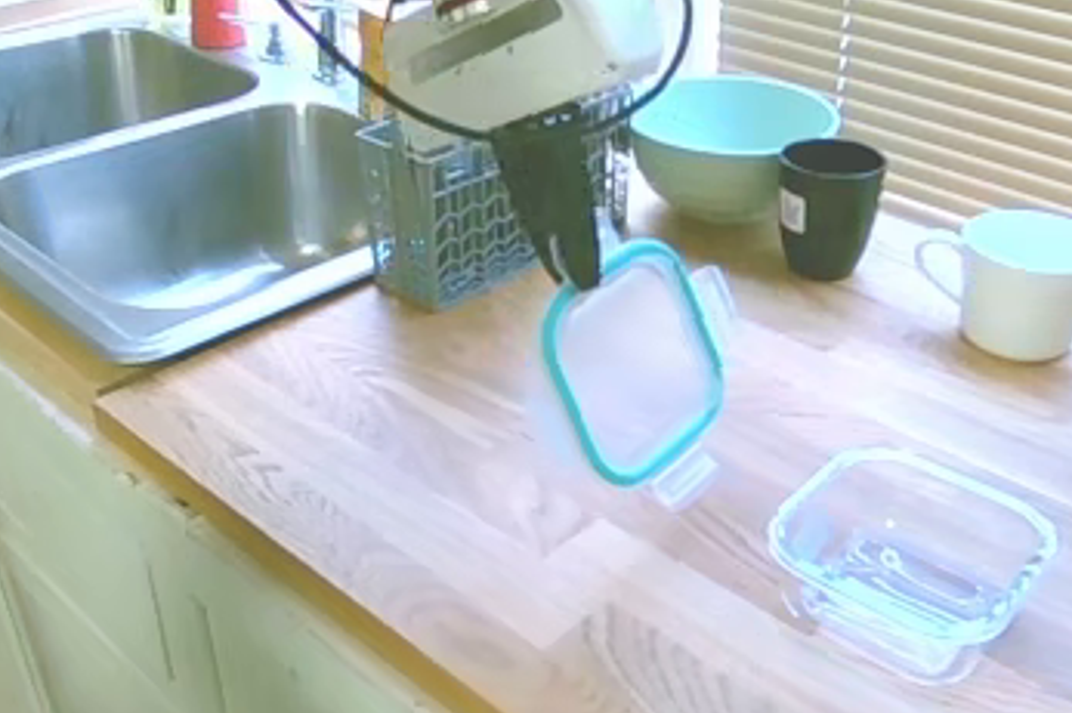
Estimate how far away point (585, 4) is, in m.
0.582
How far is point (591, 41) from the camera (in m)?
0.591
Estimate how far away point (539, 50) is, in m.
0.623
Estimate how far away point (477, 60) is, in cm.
66.4
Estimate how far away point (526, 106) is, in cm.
64.8
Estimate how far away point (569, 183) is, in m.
0.666
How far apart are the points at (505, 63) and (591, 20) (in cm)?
7.9
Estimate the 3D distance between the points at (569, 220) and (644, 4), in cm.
12.7
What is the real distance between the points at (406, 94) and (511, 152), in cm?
8.9
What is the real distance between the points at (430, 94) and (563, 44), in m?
0.126
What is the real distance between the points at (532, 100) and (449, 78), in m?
0.071
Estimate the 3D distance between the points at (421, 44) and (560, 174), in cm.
11.9
